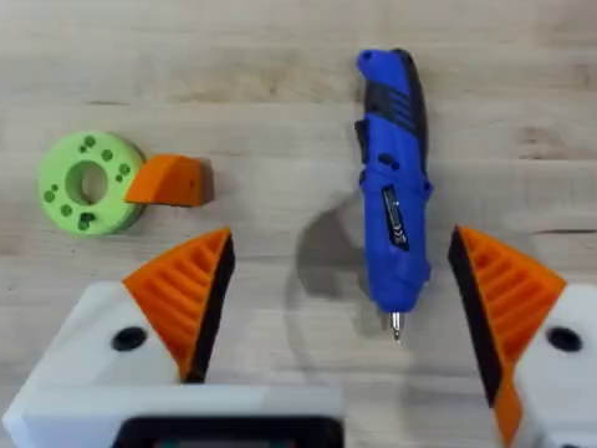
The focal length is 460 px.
From where this photo was taken, how far away is the point at 374,51? (Unit: m) Reply in plain English. Maybe 0.341 metres.
is the point at 37,266 closer than 0.3 metres to the camera
Yes or no? no
Estimate how far from the lens the point at 171,115 is. (Unit: m) Reply in plain English. 0.400 metres, roughly.
Guess how far the point at 362,188 is from the lens. (Unit: m) Reply in plain English. The camera is 0.346 metres from the point at 362,188.
Report the depth value at the point at 236,228. (Unit: m) Reply in plain English. Close to 0.392 metres.
Can you tell how far the point at 506,174 is from the camera? (Unit: m) Reply in plain English. It's about 0.357 metres away.
What is the depth value of the point at 279,212? (Unit: m) Reply in plain English. 0.386 metres or so.
Roughly how far is the point at 236,228 from the point at 506,174 in the actual scene? (Unit: m) Reply in plain English. It comes to 0.228 metres.
